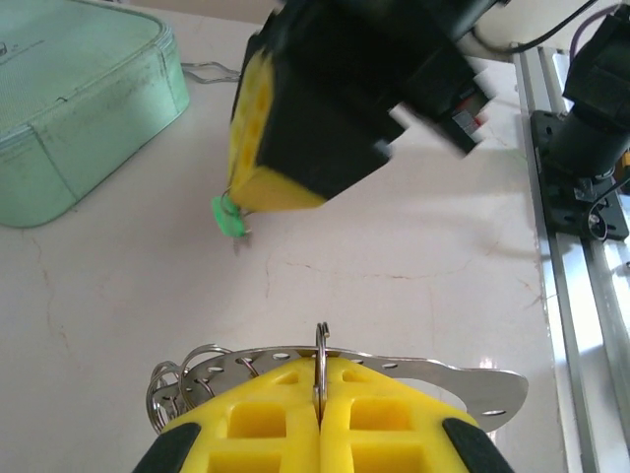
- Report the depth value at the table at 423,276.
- around 32.2 centimetres
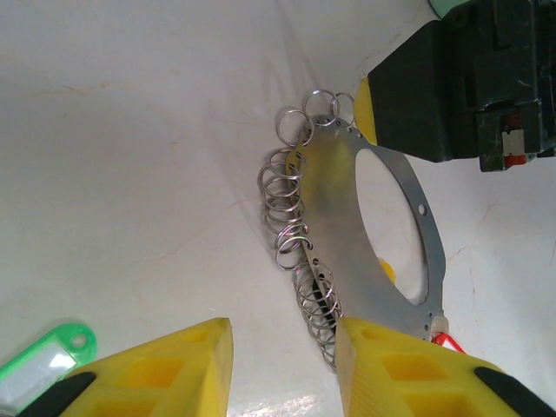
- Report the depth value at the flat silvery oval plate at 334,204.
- around 21.9 centimetres
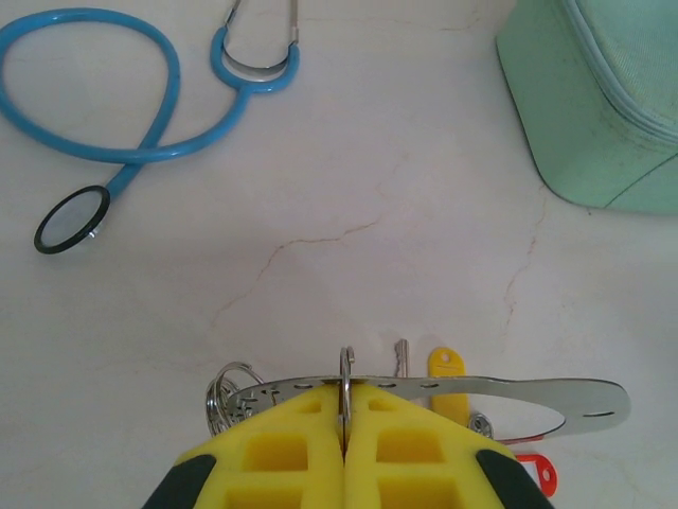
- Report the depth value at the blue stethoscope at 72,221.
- around 23.2 centimetres
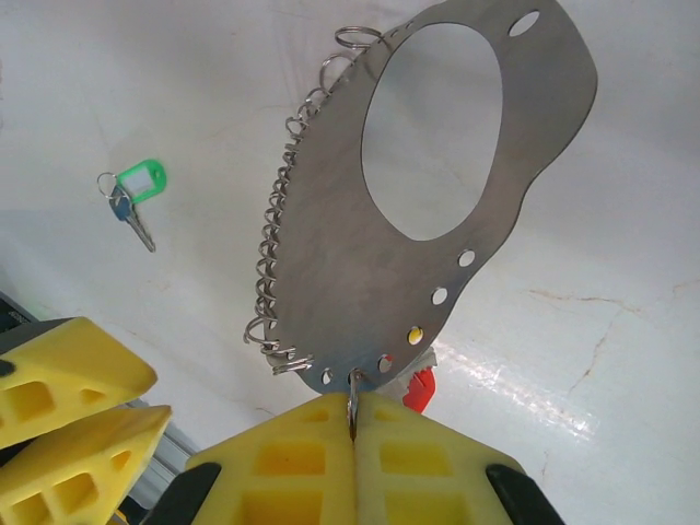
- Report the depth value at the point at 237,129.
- around 24.9 centimetres
